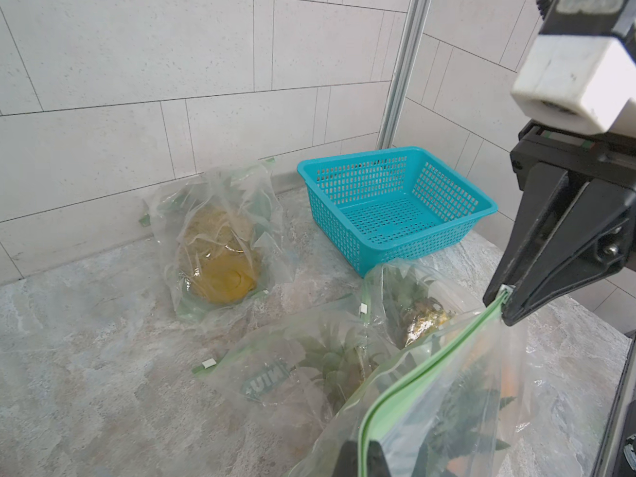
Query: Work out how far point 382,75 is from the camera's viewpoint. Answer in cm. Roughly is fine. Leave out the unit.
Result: 79
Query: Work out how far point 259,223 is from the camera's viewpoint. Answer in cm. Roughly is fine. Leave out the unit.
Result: 47
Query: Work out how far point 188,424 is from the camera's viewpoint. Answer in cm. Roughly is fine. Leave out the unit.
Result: 38
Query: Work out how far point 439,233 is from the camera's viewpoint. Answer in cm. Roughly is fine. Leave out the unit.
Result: 58
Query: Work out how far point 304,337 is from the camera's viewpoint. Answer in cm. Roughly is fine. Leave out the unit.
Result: 47
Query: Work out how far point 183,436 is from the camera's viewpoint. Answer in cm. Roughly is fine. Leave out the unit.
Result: 37
